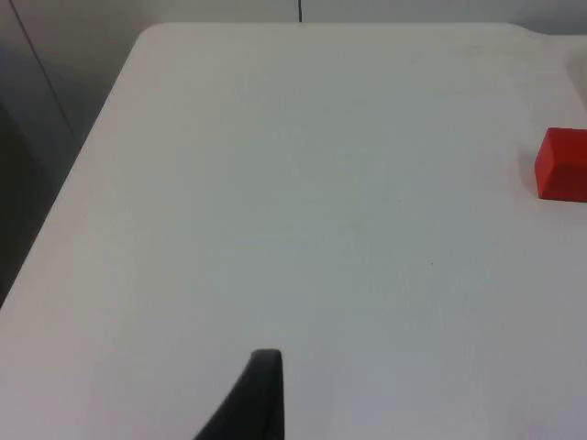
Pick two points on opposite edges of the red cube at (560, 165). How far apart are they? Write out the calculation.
True span ≈ 6.6 cm
Opposite edges: (560, 128), (560, 200)
Span in pixels = 200 - 128 = 72 px
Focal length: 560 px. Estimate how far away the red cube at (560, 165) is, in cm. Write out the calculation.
Distance = focal length × true span / span in pixels = 560 × 6.6 / 72 = 51.3 cm
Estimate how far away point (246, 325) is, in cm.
46.1
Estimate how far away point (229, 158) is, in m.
0.597
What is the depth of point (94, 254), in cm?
51.8
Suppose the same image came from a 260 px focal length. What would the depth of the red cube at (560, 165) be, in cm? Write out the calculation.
Distance = focal length × true span / span in pixels = 260 × 6.6 / 72 = 23.8 cm
